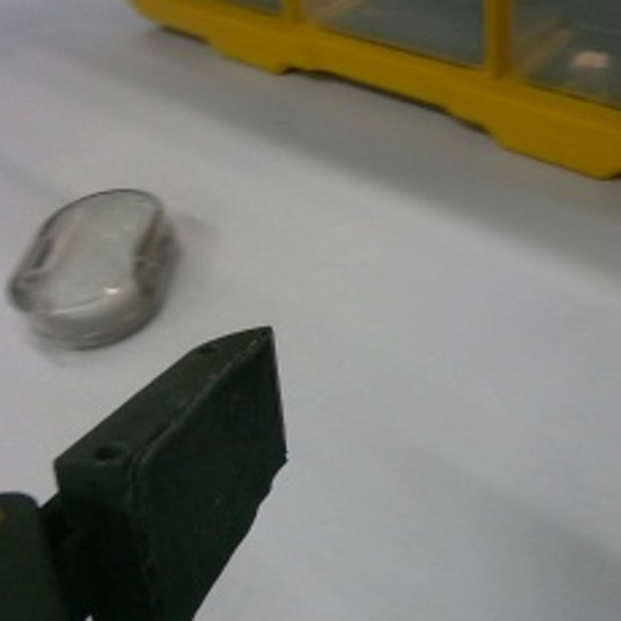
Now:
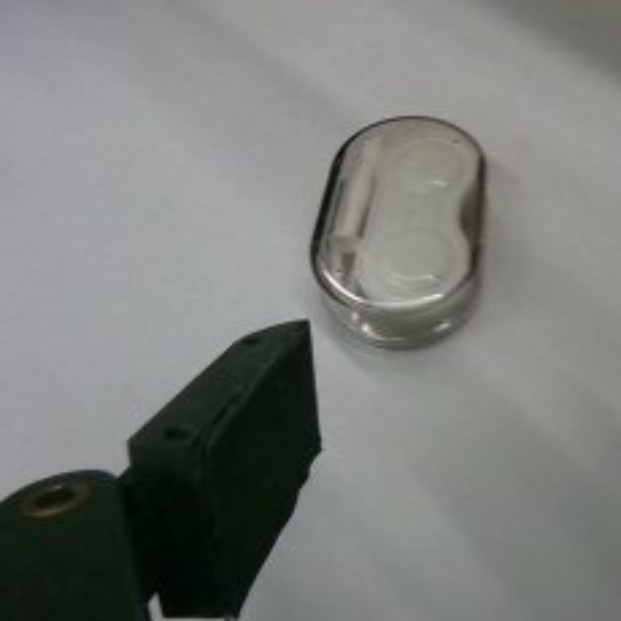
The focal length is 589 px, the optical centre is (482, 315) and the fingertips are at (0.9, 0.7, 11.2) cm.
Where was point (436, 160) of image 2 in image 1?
[125, 215]
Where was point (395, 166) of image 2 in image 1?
[93, 222]
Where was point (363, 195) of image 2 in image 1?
[65, 244]
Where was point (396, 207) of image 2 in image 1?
[88, 249]
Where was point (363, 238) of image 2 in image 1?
[58, 271]
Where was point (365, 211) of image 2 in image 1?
[64, 254]
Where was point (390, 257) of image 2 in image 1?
[75, 280]
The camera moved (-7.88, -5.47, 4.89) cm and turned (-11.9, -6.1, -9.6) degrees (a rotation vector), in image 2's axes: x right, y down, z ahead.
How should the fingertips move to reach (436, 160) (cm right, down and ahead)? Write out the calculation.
Same point in image 1: (125, 215)
Lens distortion: small
With the camera's turn undone = (125, 215) rotated by (11.9, 6.1, 9.6) degrees = (217, 37)
Shift in x = 217 − 436 = -219 px
Pixels from centre = 217 − 482 = -265 px
Depth = (focal length × move right − pixels from centre × move ahead) ÷ shift = (589 × (-7.88) − (-265) × 4.89) ÷ (-219) = (-4641.32 − (-1295.85)) ÷ (-219) = -3345.47 ÷ (-219) = 15.3 cm
Right of the camera = (x − centre x) × depth ÷ focal length = (436 − 482) × 15.3 ÷ 589 = -1.2 cm
Down from the camera = (y − centre y) × depth ÷ focal length = (160 − 315) × 15.3 ÷ 589 = -4.0 cm
From the fingertips = (right, down, depth) − fingertips = (-1.2, -4.0, 15.3) − (0.9, 0.7, 11.2) = (-2.1, -4.7, 4.1) cm
Would closing now pinch that exact spot? no
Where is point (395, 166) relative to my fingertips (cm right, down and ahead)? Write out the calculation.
Same point in image 1: (93, 222)
Lens distortion: small
With the camera's turn undone = (93, 222) rotated by (11.9, 6.1, 9.6) degrees = (186, 41)
Shift in x = 186 − 395 = -209 px
Pixels from centre = 186 − 482 = -296 px
Depth = (focal length × move right − pixels from centre × move ahead) ÷ shift = (589 × (-7.88) − (-296) × 4.89) ÷ (-209) = (-4641.32 − (-1447.44)) ÷ (-209) = -3193.88 ÷ (-209) = 15.3 cm
Right of the camera = (x − centre x) × depth ÷ focal length = (395 − 482) × 15.3 ÷ 589 = -2.3 cm
Down from the camera = (y − centre y) × depth ÷ focal length = (166 − 315) × 15.3 ÷ 589 = -3.9 cm
From the fingertips = (right, down, depth) − fingertips = (-2.3, -3.9, 15.3) − (0.9, 0.7, 11.2) = (-3.2, -4.6, 4.1) cm
Would closing now pinch that exact spot? no
